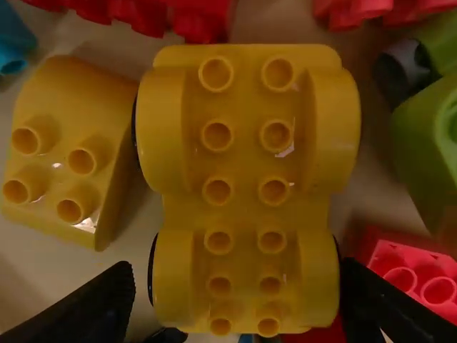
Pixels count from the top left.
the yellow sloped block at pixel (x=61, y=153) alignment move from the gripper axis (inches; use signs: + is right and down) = (-2.0, -1.7)
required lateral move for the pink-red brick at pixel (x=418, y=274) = right
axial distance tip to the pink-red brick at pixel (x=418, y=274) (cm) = 0.6
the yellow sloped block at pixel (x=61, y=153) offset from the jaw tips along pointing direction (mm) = 6
